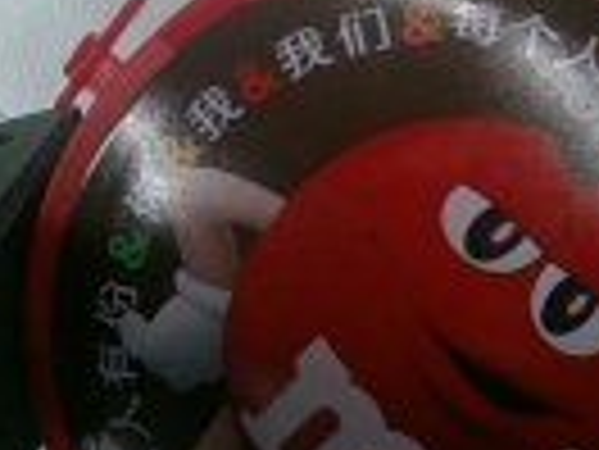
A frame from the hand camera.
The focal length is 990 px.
1. Distance of the round candy can at pixel <428, 302> from the lens?
[A] 12.7 centimeters
[B] 6.7 centimeters
[C] 3.5 centimeters
[B]
2. What's the distance to pixel <510, 202> from the camera position?
[A] 20.2 centimeters
[B] 11.5 centimeters
[C] 6.6 centimeters
[D] 3.7 centimeters
[C]
3. Camera-to-pixel <469, 170> range?
[A] 1.6 centimeters
[B] 6.5 centimeters
[C] 3.2 centimeters
[D] 0.8 centimeters
[B]
4. Find the depth of pixel <415, 120>.
[A] 9.7 centimeters
[B] 4.4 centimeters
[C] 14.5 centimeters
[D] 6.5 centimeters
[D]
5. Could you estimate how far pixel <524, 152> is from the camera?
[A] 10.6 centimeters
[B] 4.0 centimeters
[C] 6.5 centimeters
[C]
6. Pixel <564, 147> is how far from the round candy can at pixel <428, 302>?
1.4 centimeters
7. Pixel <564, 147> is how far from the camera?
[A] 4.1 centimeters
[B] 6.5 centimeters
[B]
8. What is the distance between the camera and pixel <56, 375>?
[A] 7.2 centimeters
[B] 15.3 centimeters
[A]
